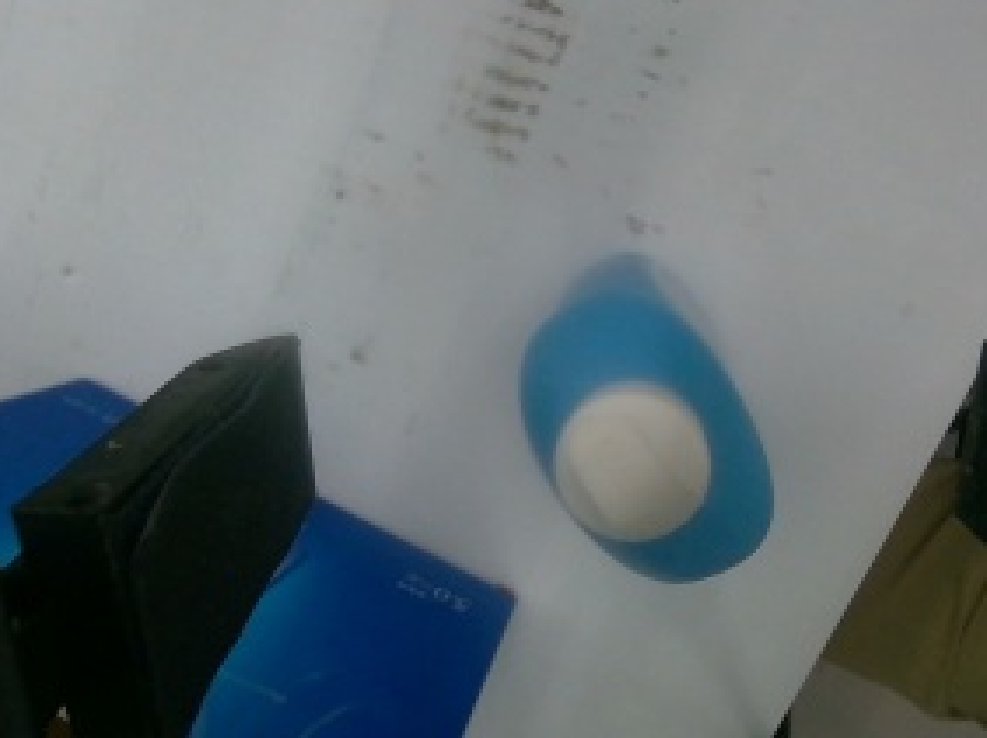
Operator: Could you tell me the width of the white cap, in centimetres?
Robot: Roughly 3.2 cm
